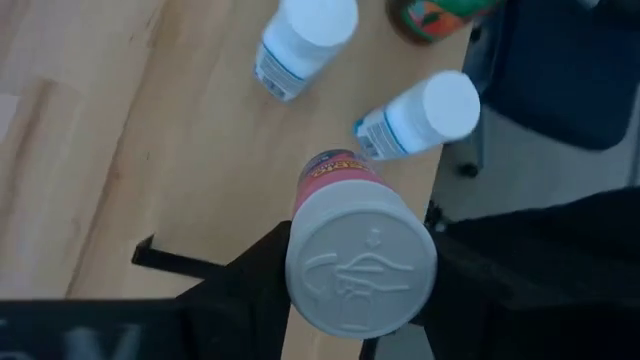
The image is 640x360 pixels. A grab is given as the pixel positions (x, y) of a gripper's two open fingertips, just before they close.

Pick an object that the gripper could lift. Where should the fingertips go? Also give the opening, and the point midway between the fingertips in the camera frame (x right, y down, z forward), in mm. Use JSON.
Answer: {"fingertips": [[402, 73], [432, 163]], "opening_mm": 62, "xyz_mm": [62, -42, 212]}

